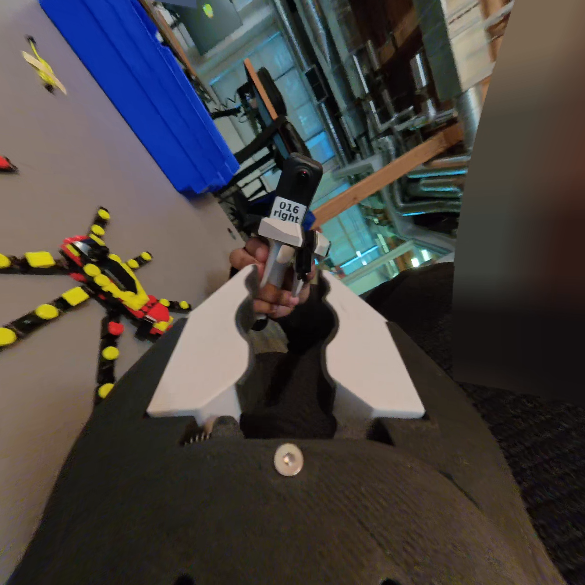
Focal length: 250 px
the spider-shaped lego model near (107, 285) depth value (centimetres): 16
Euclidean the point at (183, 169)–the blue bin near (142, 88) (centimetres): 11
point-to-point distance the spider-shaped lego model near (107, 285)–the dark knitted sleeve near (522, 443) (centimetres): 27
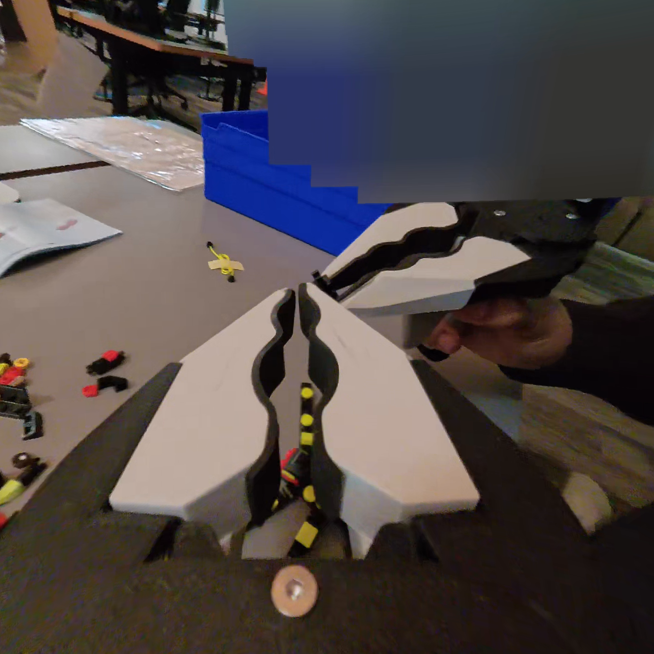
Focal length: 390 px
the point at (284, 322) depth value (centimetres): 12
Euclidean the worktop near (139, 304)–the point at (647, 545) (centimetres): 37
point-to-point distance the point at (240, 159)–the point at (60, 3) (centimetres): 473
